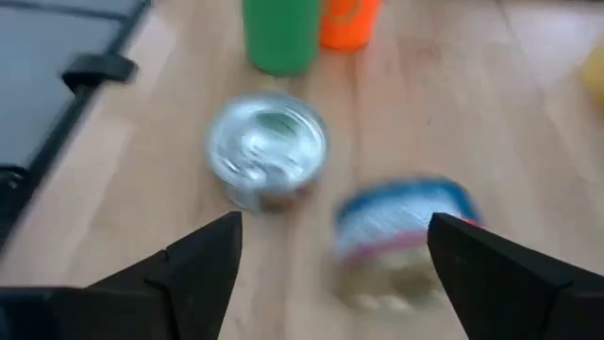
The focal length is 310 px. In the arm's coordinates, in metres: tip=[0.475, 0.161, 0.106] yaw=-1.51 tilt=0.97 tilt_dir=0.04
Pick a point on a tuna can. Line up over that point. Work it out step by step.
Tuna can: at (267, 141)
Going straight down, the gripper lands at: (314, 291)
Gap right in the picture ≈ -0.033 m
Gap up in the picture ≈ 0.086 m
Picture right, in the arm's axes = (cos(yaw), sin(yaw)) = (cos(-1.51), sin(-1.51)) = (0.061, -0.998)
Picture up, in the arm's axes = (-sin(yaw), cos(yaw)) = (0.998, 0.061)
Move = gap right · picture right + gap up · picture up = -0.033 · (0.061, -0.998) + 0.086 · (0.998, 0.061) = (0.084, 0.038) m
Goal = tip + move = (0.475, 0.161) + (0.084, 0.038) = (0.559, 0.199) m
Distance to move = √(0.084² + 0.038²) = 0.092 m
Lined up already (within 0.02 m)? 0.092 ≥ 0.02, so no
